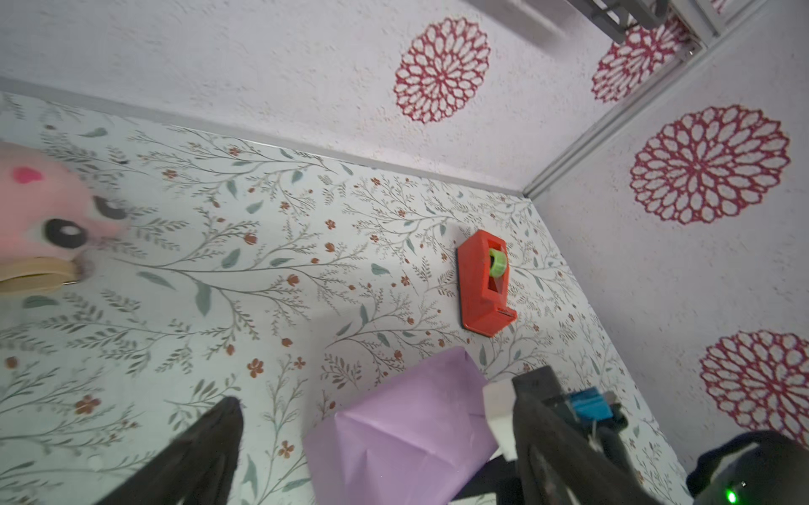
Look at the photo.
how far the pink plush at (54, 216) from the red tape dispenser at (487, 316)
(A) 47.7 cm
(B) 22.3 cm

A

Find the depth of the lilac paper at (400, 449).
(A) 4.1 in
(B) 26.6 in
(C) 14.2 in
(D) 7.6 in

D

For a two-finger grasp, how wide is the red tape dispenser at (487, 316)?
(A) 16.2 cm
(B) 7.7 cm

B

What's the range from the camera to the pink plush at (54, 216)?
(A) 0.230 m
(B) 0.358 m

A

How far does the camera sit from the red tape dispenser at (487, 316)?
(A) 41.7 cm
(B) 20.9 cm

A

